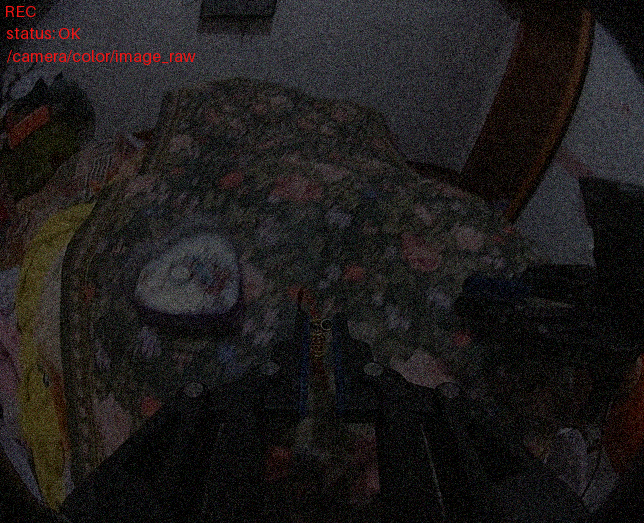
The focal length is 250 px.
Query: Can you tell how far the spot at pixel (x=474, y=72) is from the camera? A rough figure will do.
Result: About 1.29 m
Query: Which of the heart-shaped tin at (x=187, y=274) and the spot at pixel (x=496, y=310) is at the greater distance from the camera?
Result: The heart-shaped tin at (x=187, y=274)
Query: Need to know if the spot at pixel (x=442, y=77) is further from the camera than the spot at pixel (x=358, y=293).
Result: Yes
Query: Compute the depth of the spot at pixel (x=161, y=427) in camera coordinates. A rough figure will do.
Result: About 0.05 m
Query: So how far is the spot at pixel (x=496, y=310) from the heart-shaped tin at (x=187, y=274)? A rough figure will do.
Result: About 0.22 m
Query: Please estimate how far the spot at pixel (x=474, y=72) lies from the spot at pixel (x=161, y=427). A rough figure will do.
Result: About 2.39 m
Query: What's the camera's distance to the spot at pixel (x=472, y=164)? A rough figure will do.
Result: About 1.84 m
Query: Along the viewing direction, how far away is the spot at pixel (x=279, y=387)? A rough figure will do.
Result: About 0.07 m
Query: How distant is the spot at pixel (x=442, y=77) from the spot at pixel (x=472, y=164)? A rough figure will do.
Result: About 0.86 m
